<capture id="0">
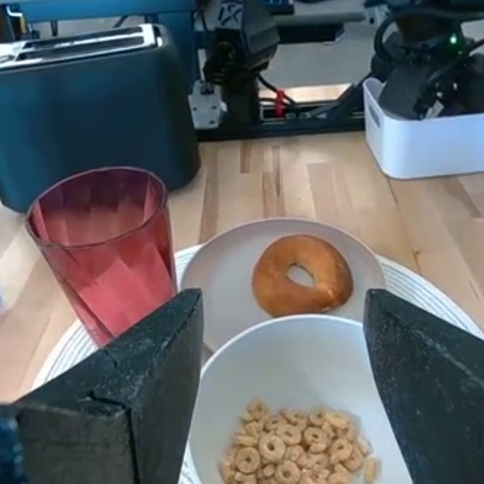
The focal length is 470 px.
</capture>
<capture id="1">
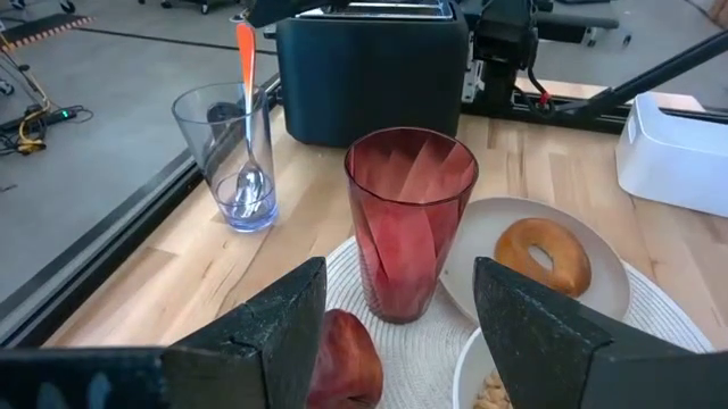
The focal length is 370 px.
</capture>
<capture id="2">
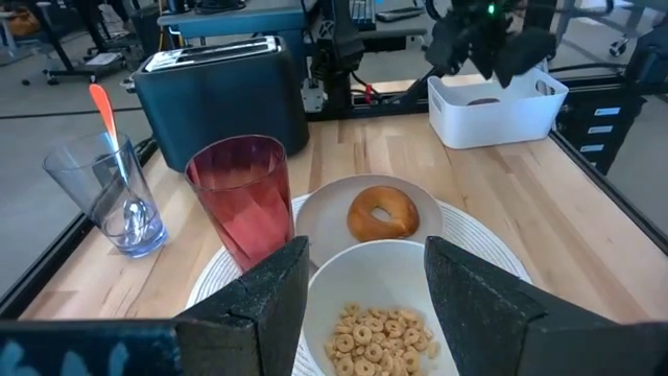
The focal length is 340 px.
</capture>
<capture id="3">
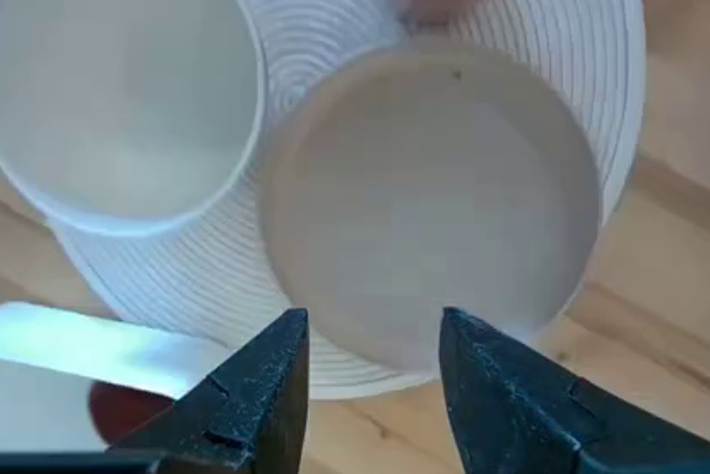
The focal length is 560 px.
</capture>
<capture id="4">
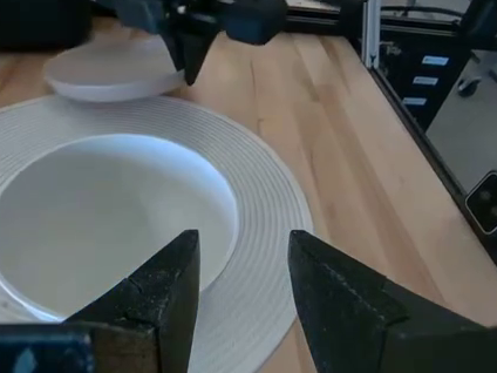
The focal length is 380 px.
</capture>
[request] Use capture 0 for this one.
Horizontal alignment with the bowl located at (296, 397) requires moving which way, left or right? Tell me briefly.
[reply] Right!
